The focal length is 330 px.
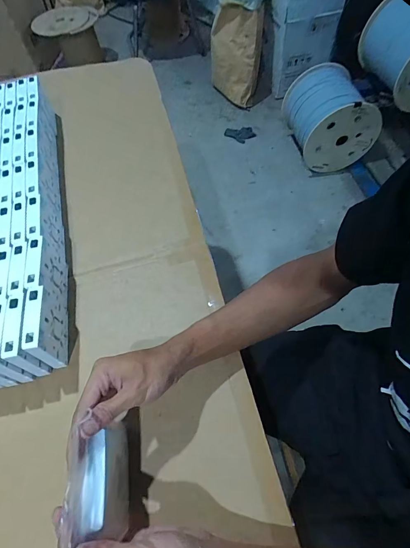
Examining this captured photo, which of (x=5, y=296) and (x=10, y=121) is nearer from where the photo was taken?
(x=5, y=296)

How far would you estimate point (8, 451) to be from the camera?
1.366ft

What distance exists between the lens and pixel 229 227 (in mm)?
1471

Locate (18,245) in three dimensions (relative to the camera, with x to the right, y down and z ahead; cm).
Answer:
(-26.7, -4.0, 47.0)

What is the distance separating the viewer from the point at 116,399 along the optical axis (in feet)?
1.097

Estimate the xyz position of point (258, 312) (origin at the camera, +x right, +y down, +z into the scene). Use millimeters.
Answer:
(68, 49, 422)

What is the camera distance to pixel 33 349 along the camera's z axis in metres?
0.397

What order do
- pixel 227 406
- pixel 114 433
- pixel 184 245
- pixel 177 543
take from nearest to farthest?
pixel 177 543 < pixel 114 433 < pixel 227 406 < pixel 184 245

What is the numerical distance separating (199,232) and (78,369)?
27.8 cm

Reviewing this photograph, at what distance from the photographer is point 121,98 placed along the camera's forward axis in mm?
915

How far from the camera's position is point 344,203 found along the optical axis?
4.942 ft

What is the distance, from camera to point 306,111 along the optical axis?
4.898ft

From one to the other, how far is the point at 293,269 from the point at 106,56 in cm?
241.4

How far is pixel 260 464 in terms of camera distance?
1.275 feet

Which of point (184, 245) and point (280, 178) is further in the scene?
point (280, 178)

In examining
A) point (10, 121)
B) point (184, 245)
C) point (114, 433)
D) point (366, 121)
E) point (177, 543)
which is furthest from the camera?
point (366, 121)

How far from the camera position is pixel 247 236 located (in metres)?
1.450

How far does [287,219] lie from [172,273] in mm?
1072

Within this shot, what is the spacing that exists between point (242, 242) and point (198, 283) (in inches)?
37.42

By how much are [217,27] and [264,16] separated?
247 millimetres

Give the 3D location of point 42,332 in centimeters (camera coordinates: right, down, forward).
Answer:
(-20.3, 7.2, 41.0)

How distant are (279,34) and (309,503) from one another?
6.698 feet

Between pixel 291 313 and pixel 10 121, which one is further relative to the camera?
pixel 10 121
